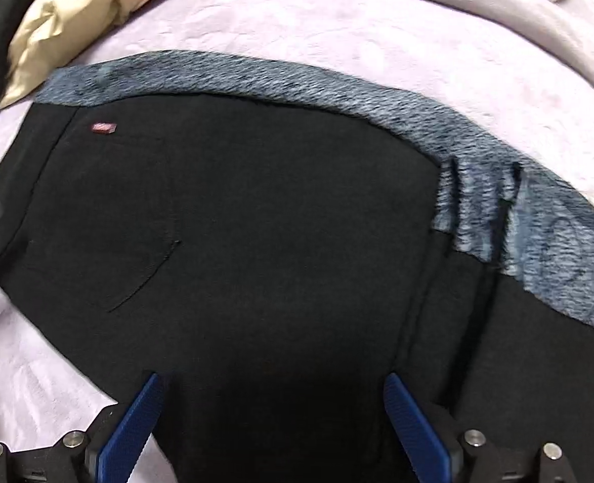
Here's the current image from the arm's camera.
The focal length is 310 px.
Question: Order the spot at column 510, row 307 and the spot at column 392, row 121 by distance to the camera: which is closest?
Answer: It's the spot at column 510, row 307.

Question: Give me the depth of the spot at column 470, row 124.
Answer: Its depth is about 0.118 metres.

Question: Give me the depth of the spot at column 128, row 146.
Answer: I'd estimate 0.143 metres.

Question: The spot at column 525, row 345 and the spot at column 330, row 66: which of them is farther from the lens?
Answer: Farther: the spot at column 330, row 66

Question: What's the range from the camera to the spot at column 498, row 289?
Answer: Its depth is about 0.096 metres.

